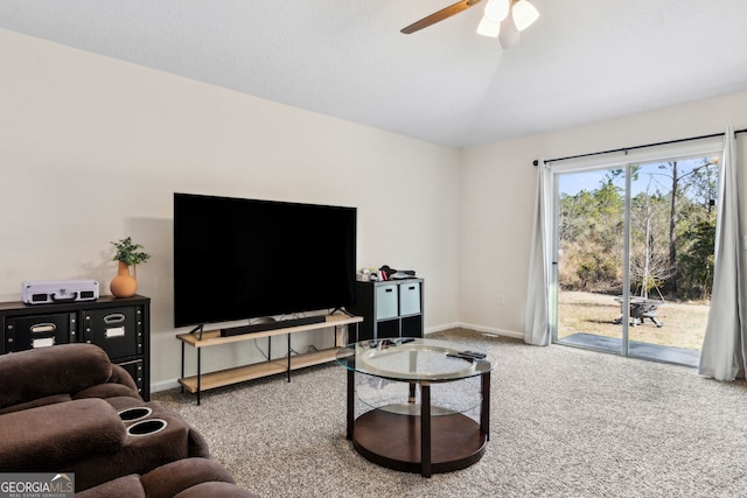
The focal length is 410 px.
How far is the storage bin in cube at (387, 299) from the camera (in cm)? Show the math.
Edges: (385, 284), (386, 319)
Real span ≈ 34.5 cm
Apparent span = √((386 - 385)² + (319 - 284)²) = 35 px
Distance from the camera = focal length · real span / apparent span = 410 · 34.5 / 35 = 404.1 cm
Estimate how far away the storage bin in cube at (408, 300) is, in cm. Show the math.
Edges: (409, 282), (410, 315)
Real span ≈ 35.2 cm
Apparent span = √((410 - 409)² + (315 - 282)²) = 33 px
Distance from the camera = focal length · real span / apparent span = 410 · 35.2 / 33 = 437.3 cm
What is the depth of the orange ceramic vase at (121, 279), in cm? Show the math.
Edges: (121, 261), (121, 297)
Real span ≈ 24.0 cm
Apparent span = 297 - 261 = 36 px
Distance from the camera = focal length · real span / apparent span = 410 · 24.0 / 36 = 273.3 cm
